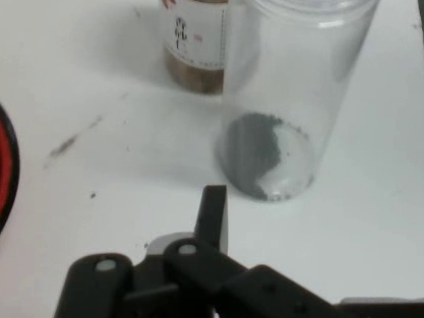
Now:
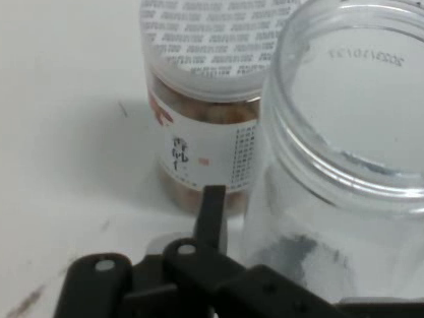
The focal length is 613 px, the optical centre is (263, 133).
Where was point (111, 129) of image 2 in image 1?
[127, 27]
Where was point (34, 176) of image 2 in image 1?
[67, 58]
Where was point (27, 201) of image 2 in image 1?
[63, 76]
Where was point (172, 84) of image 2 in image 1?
out of view
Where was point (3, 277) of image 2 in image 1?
[46, 128]
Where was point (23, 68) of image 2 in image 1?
out of view
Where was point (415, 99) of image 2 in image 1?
out of view
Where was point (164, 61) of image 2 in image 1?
out of view
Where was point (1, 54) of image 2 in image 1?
out of view
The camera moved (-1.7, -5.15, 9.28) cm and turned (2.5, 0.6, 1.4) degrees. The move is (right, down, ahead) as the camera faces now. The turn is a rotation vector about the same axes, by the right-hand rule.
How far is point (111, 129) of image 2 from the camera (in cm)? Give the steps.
Match in image 1: (127, 27)
Lens distortion: small
Corrected for the turn = (127, 27) rotated by (-2.5, -0.6, -1.4) degrees = (119, 58)
Disparity in y = 58 - 129 = -71 px
Pixels from centre = 58 - 133 = -75 px
Depth = (focal length * move down - pixels from centre * move ahead) / disparity = (613 * (-5.15) - (-75) * 9.28) / (-71) = (-3156.95 - (-696)) / (-71) = -2460.95 / (-71) = 34.7 cm
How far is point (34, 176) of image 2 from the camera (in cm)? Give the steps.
Match in image 1: (67, 58)
Lens distortion: small
Corrected for the turn = (67, 58) rotated by (-2.5, -0.6, -1.4) degrees = (59, 90)
Disparity in y = 90 - 176 = -86 px
Pixels from centre = 90 - 133 = -43 px
Depth = (focal length * move down - pixels from centre * move ahead) / disparity = (613 * (-5.15) - (-43) * 9.28) / (-86) = (-3156.95 - (-399.04)) / (-86) = -2757.91 / (-86) = 32.1 cm
